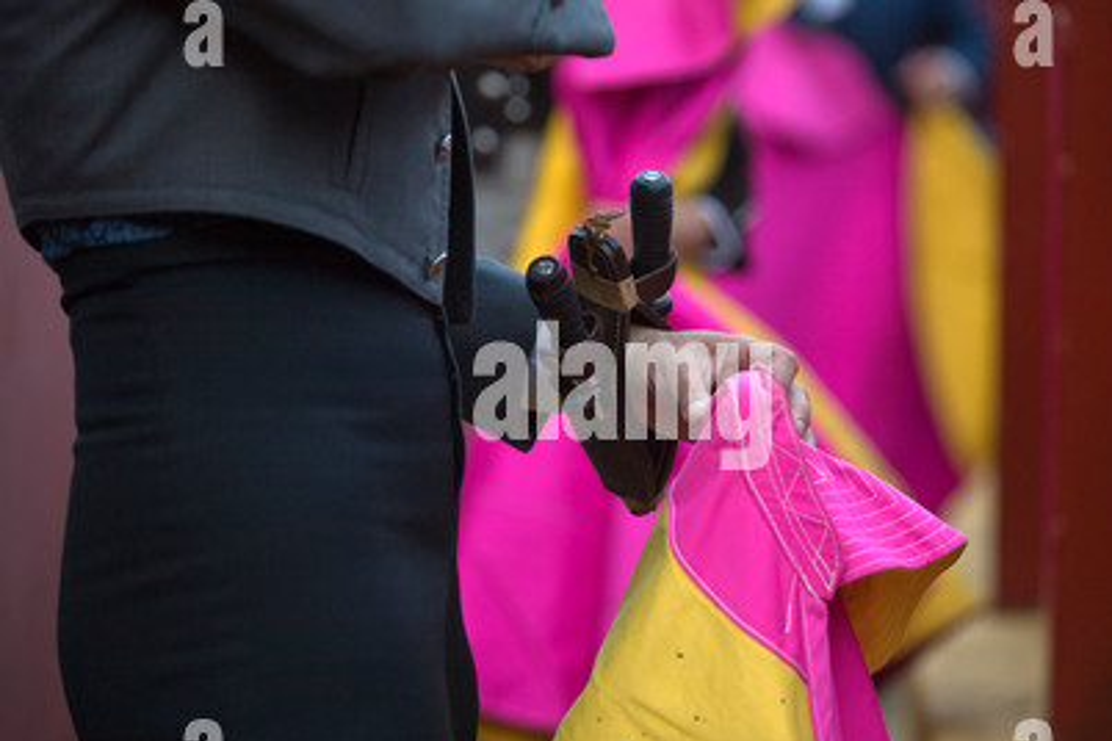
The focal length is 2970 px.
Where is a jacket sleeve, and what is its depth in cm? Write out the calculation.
Pixel: (507, 333)
Edges: (493, 261), (513, 446)
Span in the image = sqrt((513 - 493)^2 + (446 - 261)^2) = 186 px
Physical span: about 13.9 cm
Distance from the camera = focal length * physical span / span in the image = 2970 * 13.9 / 186 = 222.0 cm
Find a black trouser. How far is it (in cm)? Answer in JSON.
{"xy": [261, 529], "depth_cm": 194.2}
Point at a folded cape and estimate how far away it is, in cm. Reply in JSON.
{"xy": [756, 626], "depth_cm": 206.0}
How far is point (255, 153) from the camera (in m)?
1.947
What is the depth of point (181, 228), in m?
1.955
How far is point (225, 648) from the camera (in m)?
1.940
